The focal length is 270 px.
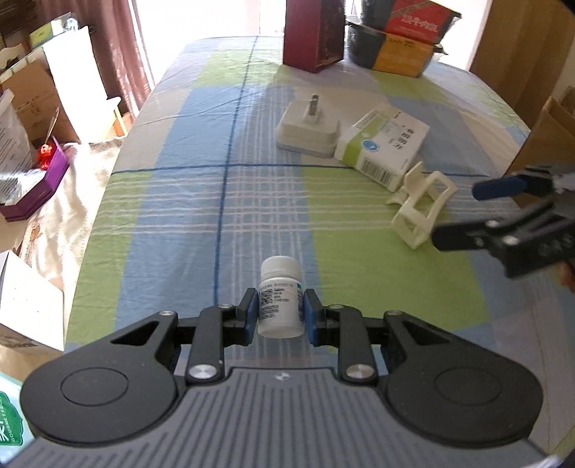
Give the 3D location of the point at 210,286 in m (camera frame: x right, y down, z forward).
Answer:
(-0.050, 0.039, 0.180)

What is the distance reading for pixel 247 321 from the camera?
0.354 ft

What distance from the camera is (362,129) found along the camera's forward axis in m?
0.26

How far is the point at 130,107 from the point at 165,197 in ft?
4.35

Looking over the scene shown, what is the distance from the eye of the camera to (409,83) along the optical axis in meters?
0.40

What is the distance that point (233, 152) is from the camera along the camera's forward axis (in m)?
0.26

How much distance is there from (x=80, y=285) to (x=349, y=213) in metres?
0.23

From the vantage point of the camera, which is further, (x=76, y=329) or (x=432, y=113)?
(x=432, y=113)

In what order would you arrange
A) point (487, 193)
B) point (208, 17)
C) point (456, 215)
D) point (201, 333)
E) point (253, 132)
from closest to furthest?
point (201, 333)
point (487, 193)
point (456, 215)
point (253, 132)
point (208, 17)

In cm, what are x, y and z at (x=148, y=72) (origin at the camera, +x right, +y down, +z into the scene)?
(-72.8, -86.2, 114.6)

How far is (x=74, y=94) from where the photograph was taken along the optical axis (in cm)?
66.6

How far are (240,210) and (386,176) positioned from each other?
0.14m

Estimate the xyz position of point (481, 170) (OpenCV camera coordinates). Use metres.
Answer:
(0.265, -0.080, 0.278)

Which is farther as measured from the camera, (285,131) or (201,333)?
(285,131)

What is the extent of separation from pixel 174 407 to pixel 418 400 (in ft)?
0.18

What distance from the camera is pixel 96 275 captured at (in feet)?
0.58

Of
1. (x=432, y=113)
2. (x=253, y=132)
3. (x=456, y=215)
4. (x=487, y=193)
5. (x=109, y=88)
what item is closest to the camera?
(x=487, y=193)

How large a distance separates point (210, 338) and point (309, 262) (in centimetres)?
12.5

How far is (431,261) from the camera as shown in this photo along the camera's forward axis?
0.656 ft

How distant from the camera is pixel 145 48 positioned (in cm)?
105.5

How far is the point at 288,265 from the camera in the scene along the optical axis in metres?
0.15

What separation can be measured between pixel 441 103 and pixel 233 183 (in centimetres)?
39.2
